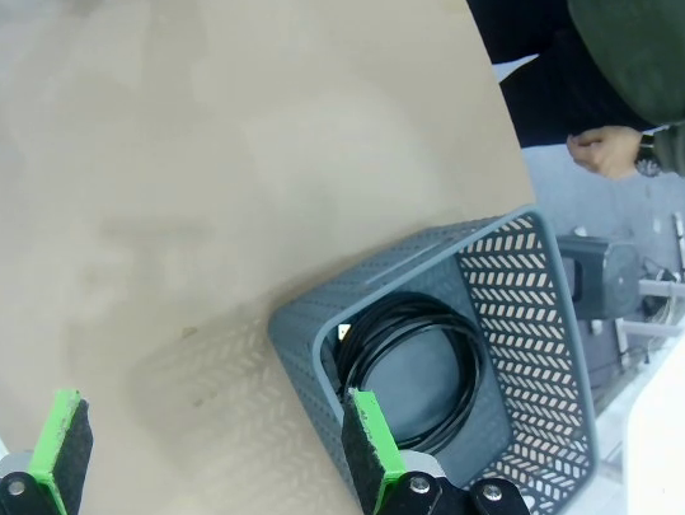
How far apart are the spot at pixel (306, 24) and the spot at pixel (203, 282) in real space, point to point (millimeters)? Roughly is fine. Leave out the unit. 243
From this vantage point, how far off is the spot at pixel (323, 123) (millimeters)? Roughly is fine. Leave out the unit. 374
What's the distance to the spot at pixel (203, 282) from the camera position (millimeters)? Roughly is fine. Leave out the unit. 368
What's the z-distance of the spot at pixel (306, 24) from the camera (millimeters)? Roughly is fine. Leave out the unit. 380
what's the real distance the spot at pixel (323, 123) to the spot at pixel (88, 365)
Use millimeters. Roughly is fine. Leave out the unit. 286
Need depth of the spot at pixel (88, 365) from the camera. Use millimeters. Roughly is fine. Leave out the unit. 349
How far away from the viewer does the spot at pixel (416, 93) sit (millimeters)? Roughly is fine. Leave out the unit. 375
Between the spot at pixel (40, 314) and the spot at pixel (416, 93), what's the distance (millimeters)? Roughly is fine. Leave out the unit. 371
